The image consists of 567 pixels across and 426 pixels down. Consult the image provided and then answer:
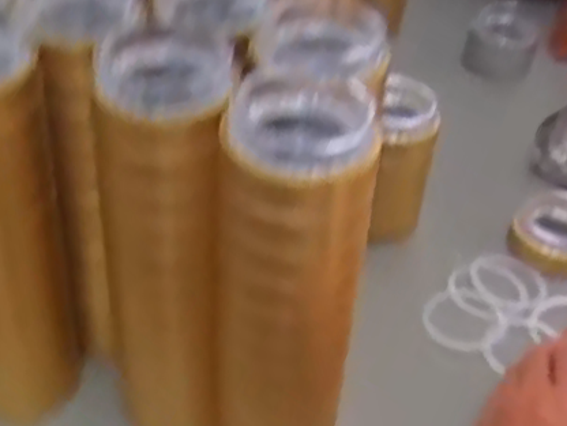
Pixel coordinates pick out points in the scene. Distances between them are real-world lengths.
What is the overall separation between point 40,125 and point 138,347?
0.14 meters

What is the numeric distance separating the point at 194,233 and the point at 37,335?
148 millimetres

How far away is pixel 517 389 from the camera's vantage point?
49.3cm

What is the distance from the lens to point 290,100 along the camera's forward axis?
0.38 meters

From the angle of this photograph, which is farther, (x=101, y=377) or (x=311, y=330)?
(x=101, y=377)

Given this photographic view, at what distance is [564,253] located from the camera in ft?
2.13

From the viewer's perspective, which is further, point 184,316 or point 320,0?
point 320,0

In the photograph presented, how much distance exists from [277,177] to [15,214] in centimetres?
16.9

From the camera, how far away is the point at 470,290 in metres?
0.63

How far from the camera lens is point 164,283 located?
429 millimetres

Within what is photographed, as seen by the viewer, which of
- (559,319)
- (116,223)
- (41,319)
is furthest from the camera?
(559,319)

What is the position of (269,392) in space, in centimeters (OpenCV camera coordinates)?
(-0.7, 9.2, 42.9)

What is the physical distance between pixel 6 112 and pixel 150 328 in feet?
0.45

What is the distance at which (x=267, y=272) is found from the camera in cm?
37.0

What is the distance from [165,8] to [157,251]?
12.9 cm

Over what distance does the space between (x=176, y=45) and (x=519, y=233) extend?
1.237ft

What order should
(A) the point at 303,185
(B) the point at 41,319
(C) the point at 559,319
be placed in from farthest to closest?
(C) the point at 559,319, (B) the point at 41,319, (A) the point at 303,185

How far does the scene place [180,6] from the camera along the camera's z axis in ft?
1.43

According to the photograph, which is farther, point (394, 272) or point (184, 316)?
point (394, 272)

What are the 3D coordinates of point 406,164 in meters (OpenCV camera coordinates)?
(0.089, -0.035, 0.612)

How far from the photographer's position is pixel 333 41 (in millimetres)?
424

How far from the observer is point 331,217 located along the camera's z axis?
360 millimetres

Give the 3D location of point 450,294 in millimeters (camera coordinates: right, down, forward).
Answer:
(123, 61, 626)
